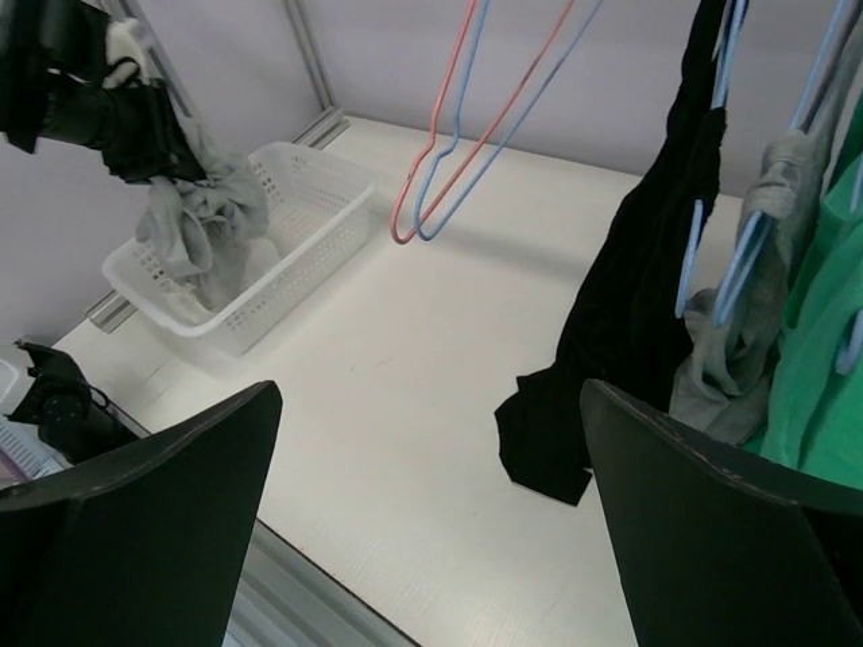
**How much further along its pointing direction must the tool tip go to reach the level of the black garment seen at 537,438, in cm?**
18.1 cm

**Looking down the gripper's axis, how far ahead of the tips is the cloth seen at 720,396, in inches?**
6.6 in

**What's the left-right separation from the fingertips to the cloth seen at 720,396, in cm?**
right 25.8 cm

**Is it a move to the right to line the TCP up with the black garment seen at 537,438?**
yes

